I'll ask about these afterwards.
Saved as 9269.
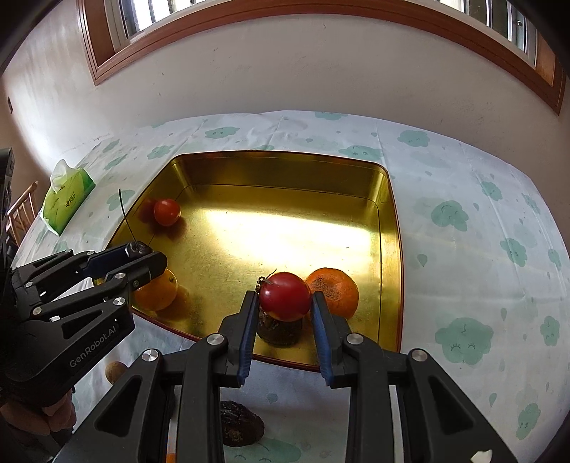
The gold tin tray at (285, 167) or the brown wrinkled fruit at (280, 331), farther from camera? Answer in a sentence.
The gold tin tray is further away.
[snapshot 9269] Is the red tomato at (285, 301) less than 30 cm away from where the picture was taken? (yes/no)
yes
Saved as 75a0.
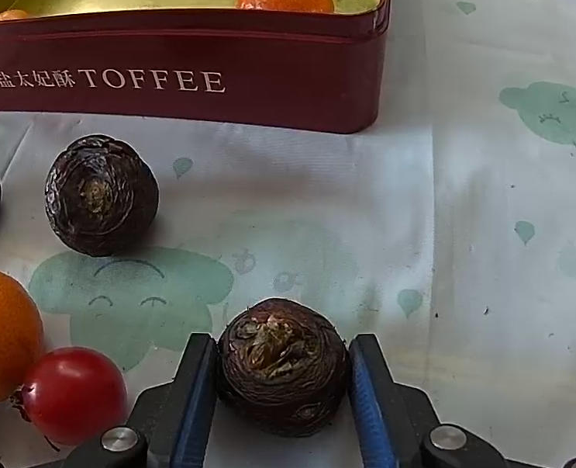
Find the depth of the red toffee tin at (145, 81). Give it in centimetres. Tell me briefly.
Somewhere near 16.8 cm.
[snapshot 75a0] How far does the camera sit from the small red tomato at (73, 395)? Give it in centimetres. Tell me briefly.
Maybe 10.6 cm.
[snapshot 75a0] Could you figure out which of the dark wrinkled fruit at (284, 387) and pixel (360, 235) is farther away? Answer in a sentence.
Pixel (360, 235), it's more distant.
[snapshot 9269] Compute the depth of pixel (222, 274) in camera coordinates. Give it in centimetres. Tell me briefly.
18.6 cm.
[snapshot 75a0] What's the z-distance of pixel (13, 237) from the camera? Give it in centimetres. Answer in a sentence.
The camera is 15.8 cm from pixel (13, 237).
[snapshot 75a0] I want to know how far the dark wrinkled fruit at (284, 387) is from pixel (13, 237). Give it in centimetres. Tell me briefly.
Close to 11.9 cm.
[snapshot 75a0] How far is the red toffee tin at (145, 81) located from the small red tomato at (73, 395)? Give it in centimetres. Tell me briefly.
Roughly 11.6 cm in a straight line.
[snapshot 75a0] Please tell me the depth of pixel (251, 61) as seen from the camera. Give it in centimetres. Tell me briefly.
15.4 cm from the camera.
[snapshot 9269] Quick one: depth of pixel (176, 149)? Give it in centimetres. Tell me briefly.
Roughly 33.4 cm from the viewpoint.
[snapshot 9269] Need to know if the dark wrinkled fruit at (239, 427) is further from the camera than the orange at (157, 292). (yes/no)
no
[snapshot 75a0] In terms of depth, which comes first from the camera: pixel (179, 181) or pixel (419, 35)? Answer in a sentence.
Pixel (179, 181) is the nearer one.
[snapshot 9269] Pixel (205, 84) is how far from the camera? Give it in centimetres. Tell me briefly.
Somewhere near 45.1 cm.
